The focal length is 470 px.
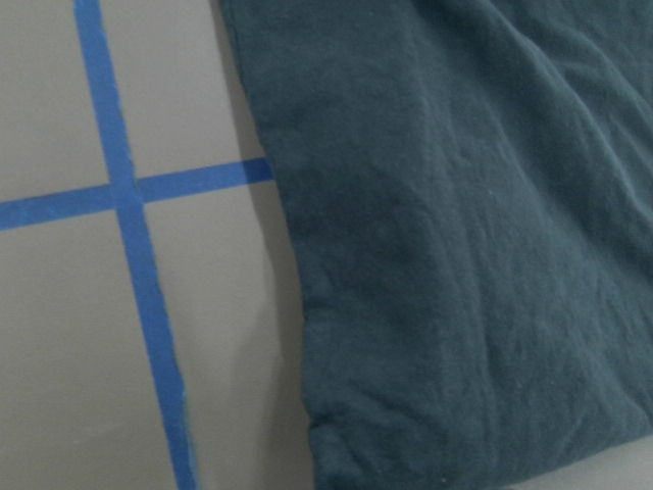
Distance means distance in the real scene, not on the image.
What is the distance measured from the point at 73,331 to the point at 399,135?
144 millimetres

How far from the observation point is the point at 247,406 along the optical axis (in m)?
0.180

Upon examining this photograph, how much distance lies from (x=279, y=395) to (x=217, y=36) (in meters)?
0.149

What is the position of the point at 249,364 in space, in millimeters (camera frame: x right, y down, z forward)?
(-30, 45, 182)

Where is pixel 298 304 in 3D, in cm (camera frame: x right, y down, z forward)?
(-1.1, 2.3, 19.0)

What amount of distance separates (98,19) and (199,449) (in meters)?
0.170

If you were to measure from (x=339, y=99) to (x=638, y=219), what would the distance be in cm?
15.9

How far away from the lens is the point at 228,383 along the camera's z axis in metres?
0.179

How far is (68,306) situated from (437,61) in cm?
18.3

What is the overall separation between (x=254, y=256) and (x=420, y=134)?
0.085 metres

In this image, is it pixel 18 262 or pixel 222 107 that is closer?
pixel 18 262

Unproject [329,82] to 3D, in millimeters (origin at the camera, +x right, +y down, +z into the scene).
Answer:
(1, -68, 196)

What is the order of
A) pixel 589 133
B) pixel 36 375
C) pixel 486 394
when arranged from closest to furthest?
pixel 36 375 < pixel 486 394 < pixel 589 133

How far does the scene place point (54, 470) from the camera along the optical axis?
160mm

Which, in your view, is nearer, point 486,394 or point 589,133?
point 486,394

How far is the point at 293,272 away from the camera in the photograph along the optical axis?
192 millimetres

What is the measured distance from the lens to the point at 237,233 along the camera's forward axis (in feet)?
0.619

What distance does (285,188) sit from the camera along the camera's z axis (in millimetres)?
192

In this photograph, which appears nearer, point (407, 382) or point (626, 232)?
point (407, 382)

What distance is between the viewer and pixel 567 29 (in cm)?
24.5

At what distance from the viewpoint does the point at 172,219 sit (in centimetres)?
18.3

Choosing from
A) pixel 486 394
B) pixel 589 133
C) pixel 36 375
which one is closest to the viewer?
pixel 36 375

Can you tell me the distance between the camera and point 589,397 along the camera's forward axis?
0.207 m
